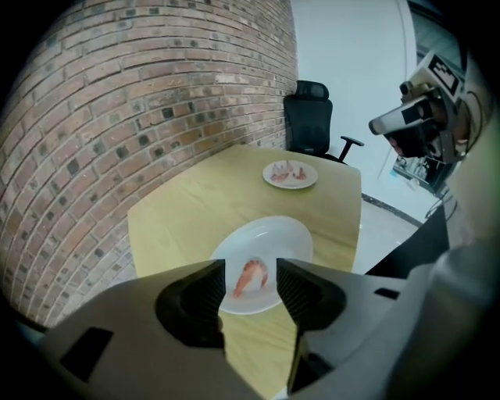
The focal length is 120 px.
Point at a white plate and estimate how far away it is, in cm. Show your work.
Location: (285, 174)
Edge pixels: (262, 174), (317, 174)
Size in the image = 317 − 262 = 55 px
Real size ≈ 15.6 cm
Distance = focal length × real size / size in the image = 120 × 15.6 / 55 = 34.0 cm
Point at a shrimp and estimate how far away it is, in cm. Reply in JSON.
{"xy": [252, 266], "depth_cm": 16.2}
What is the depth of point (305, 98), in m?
0.80
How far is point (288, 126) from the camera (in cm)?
104.5
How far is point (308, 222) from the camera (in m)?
0.21
